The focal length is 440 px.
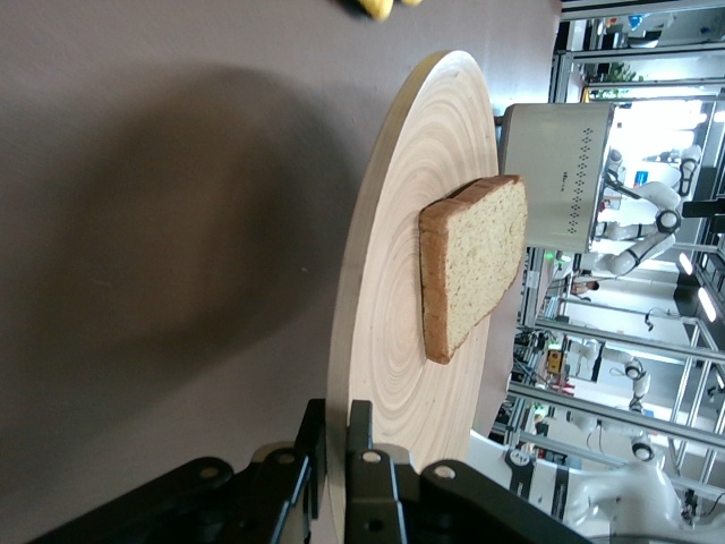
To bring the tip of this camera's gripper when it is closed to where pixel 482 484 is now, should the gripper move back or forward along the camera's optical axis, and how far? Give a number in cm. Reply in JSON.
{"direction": "back", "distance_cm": 5.8}

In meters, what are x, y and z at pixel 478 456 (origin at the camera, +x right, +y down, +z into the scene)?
(0.226, 0.361, 0.880)

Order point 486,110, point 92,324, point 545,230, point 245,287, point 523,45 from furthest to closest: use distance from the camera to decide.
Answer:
1. point 523,45
2. point 545,230
3. point 486,110
4. point 245,287
5. point 92,324

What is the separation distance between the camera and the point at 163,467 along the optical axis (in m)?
0.217

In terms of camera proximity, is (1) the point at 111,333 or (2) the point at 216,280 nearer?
(1) the point at 111,333

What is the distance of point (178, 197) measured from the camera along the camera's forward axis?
0.201 m

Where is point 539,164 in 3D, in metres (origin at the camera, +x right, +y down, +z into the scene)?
(0.295, -0.190, 0.742)

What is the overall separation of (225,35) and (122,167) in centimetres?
8.6

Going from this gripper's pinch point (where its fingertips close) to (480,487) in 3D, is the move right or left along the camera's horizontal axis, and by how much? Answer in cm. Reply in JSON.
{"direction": "right", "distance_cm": 3.8}

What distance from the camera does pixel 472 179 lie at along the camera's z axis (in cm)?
29.7

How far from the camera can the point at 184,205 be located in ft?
0.671

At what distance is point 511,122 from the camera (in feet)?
2.439

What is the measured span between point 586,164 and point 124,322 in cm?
72.7

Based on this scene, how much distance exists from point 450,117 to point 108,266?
0.183m

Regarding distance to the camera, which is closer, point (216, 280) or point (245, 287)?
point (216, 280)

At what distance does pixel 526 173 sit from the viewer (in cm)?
75.8

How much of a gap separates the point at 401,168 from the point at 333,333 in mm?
92

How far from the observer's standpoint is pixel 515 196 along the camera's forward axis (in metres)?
0.302

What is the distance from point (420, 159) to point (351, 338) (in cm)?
11.7

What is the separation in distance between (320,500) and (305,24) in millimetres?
255

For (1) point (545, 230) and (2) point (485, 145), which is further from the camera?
(1) point (545, 230)

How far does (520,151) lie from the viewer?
749 millimetres

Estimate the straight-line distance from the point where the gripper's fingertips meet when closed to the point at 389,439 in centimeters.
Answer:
6.9

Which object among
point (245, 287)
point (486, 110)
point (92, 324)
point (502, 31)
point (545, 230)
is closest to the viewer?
point (92, 324)

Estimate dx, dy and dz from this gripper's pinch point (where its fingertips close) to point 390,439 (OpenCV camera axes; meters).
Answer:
(0.023, 0.022, 0.063)

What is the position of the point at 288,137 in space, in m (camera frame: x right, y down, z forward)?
(-0.047, -0.084, 0.264)

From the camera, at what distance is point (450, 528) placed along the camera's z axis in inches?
4.21
